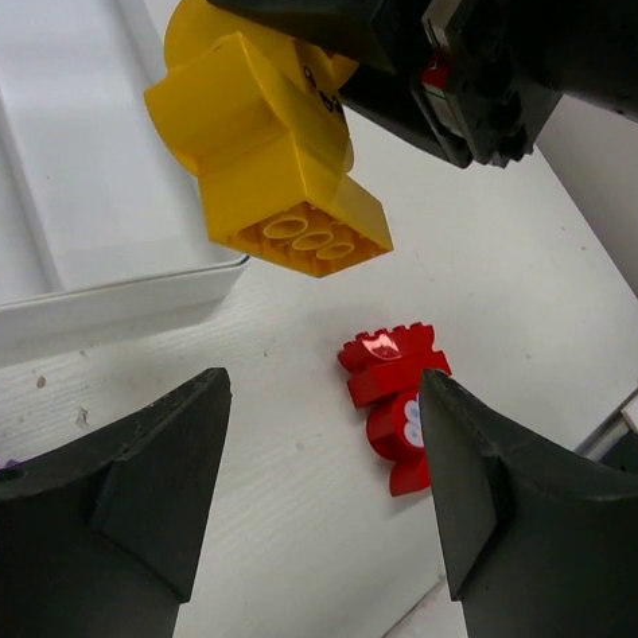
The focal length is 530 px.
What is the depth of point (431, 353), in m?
0.35
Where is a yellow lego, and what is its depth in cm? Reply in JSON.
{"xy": [245, 109], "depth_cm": 13.0}
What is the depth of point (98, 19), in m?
0.37
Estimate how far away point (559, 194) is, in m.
0.60
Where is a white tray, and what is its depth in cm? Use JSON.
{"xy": [54, 194], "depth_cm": 29.9}
